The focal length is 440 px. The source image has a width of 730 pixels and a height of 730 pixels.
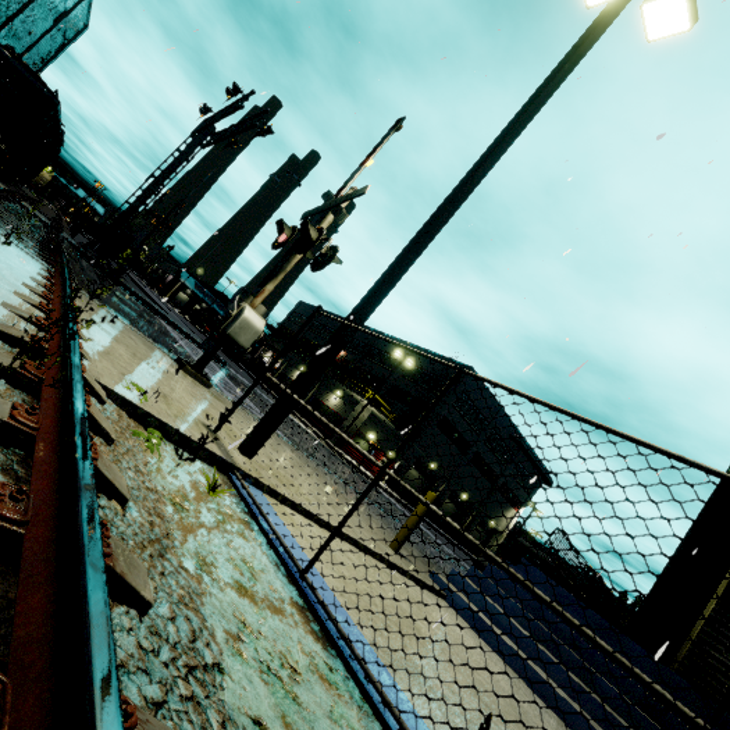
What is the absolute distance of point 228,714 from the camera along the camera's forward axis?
5.47ft

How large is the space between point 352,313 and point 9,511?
4.71 m

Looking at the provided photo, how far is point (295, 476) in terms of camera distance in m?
7.05

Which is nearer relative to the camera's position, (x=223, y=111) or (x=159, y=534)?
(x=159, y=534)

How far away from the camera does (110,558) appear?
62.4 inches

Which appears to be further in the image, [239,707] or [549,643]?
[549,643]

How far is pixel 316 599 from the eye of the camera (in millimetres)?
3271

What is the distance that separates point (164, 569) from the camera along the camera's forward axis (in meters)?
2.16

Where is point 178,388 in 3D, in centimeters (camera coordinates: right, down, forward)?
(-269, 33, 629)

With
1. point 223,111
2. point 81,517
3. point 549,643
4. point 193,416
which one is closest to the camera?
point 81,517

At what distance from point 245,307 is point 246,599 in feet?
21.6

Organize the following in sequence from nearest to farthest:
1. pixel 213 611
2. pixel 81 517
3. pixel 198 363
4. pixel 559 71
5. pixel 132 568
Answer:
pixel 81 517
pixel 132 568
pixel 213 611
pixel 559 71
pixel 198 363

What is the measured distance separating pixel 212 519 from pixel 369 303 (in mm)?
3406

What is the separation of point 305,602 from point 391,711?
94 cm

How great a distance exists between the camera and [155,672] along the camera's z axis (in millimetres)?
1496

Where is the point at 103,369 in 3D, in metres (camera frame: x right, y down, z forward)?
(-2.52, 0.04, 4.17)

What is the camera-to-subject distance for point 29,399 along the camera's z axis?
2508 mm

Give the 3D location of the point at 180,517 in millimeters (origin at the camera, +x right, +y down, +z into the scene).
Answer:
(-1229, 1008, 2899)

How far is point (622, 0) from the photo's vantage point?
6786 mm

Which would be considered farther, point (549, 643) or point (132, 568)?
point (549, 643)

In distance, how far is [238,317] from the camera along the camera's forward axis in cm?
836

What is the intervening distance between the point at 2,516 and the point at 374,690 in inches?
90.9

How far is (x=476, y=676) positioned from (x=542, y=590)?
4.75 metres
